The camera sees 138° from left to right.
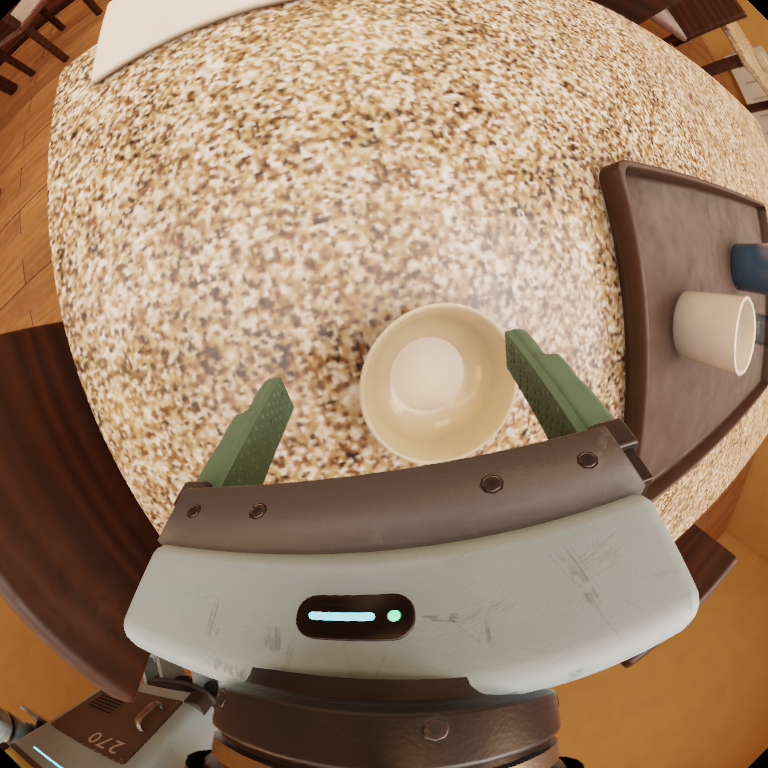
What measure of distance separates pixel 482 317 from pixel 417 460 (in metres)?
0.105

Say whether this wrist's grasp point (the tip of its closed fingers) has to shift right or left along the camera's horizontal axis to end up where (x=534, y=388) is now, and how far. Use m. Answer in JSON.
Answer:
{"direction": "right", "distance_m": 0.052}

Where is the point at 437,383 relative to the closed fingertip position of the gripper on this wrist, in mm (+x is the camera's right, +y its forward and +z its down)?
(37, 89, 6)

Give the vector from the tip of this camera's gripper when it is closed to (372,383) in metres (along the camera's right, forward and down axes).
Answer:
(-0.012, 0.069, 0.006)

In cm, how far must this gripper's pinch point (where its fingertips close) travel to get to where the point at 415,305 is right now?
9.6

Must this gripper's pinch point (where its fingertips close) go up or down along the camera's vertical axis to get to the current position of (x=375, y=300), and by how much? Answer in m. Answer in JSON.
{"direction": "up", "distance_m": 0.054}

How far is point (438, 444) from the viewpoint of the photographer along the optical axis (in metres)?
0.231

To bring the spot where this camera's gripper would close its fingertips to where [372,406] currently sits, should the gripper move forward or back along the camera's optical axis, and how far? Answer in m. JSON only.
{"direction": "forward", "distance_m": 0.062}

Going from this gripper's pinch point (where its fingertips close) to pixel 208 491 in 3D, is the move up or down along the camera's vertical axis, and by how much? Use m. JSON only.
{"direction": "down", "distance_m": 0.035}

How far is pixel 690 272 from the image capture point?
25.8 centimetres

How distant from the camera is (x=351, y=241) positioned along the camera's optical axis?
211mm

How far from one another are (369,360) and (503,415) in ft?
0.342

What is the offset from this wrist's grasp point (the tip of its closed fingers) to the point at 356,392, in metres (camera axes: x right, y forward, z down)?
(-0.025, 0.089, 0.013)

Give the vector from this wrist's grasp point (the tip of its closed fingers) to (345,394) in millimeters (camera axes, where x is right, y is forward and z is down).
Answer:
(-33, 88, 14)

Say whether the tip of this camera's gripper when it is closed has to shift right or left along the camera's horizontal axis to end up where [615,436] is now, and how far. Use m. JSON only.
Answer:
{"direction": "right", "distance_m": 0.057}

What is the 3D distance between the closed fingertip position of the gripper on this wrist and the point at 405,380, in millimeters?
86

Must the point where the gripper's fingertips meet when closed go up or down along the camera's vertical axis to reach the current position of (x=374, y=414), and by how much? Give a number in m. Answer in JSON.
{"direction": "down", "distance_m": 0.027}

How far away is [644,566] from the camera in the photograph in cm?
3.1

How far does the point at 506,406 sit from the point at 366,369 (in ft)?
0.341

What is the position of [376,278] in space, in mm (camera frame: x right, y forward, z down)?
(-5, 221, -76)
